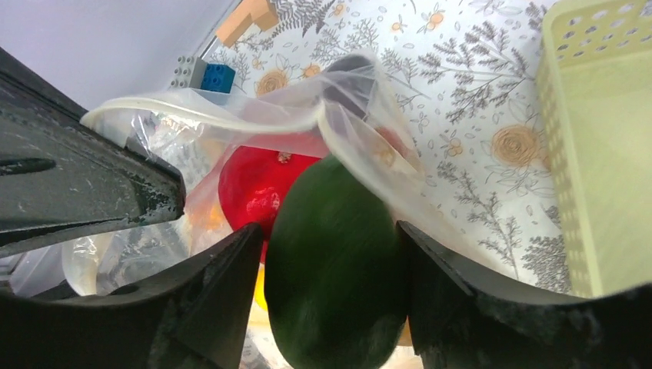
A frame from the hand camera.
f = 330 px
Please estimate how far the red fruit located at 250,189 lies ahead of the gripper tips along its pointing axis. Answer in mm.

About 16 millimetres.

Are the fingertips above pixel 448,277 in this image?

Yes.

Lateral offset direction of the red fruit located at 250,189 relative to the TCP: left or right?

Should be left.

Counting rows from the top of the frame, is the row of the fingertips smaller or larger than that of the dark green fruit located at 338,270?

The row number is smaller for the fingertips.

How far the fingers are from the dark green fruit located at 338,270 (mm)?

Approximately 43 millimetres.

